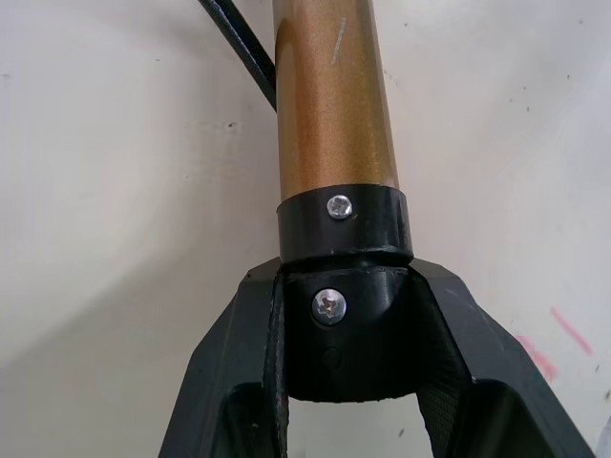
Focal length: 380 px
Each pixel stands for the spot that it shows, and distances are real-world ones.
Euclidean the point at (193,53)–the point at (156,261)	0.067 m
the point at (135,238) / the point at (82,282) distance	0.016 m
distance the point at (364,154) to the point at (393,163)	0.010 m
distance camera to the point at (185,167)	0.108 m
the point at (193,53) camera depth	0.118 m
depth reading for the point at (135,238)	0.099 m
